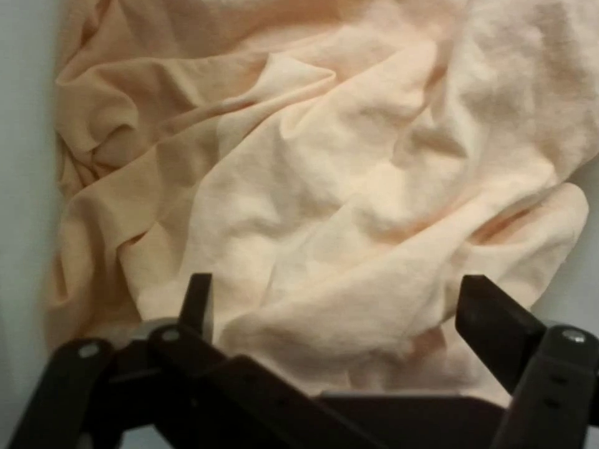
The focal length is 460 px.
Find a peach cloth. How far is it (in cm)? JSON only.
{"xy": [325, 148], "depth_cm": 16.7}
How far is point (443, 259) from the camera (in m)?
0.155
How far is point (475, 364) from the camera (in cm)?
17.9
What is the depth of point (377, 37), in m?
0.172
